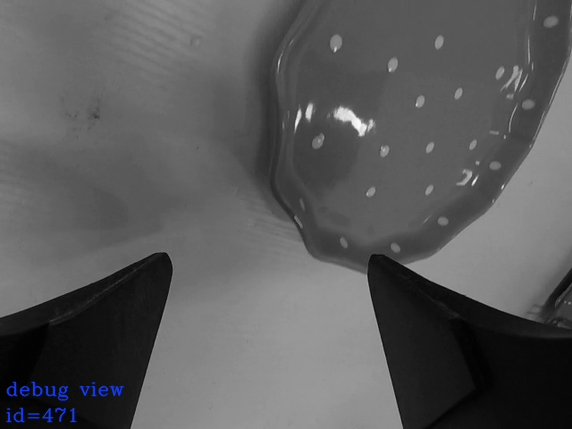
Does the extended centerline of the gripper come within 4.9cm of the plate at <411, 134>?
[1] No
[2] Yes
[1] No

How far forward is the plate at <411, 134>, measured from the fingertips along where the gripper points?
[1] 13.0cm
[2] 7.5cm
[2] 7.5cm

